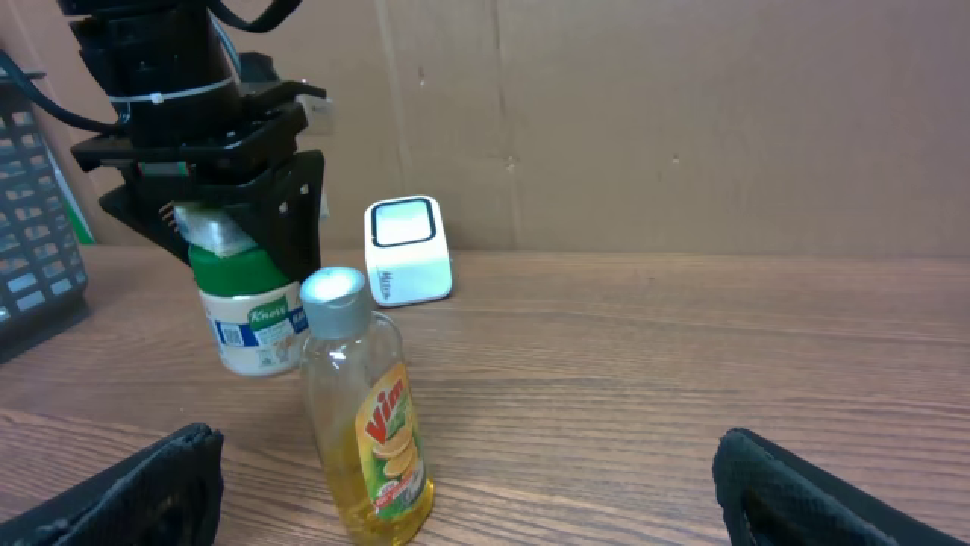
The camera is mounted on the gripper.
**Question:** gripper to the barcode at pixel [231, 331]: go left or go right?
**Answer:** Left

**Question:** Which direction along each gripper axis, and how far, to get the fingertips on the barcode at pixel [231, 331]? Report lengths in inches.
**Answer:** 5.7 inches to the left / 3.0 inches down / 6.6 inches forward

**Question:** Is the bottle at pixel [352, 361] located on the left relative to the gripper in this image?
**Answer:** Yes

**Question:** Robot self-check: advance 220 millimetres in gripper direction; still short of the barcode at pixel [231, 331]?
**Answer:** No

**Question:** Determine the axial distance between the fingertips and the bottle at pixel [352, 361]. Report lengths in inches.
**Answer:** 4.9 inches

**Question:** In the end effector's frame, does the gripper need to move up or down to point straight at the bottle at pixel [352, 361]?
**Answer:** Down

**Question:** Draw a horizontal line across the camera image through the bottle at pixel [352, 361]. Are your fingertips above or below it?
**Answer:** Below

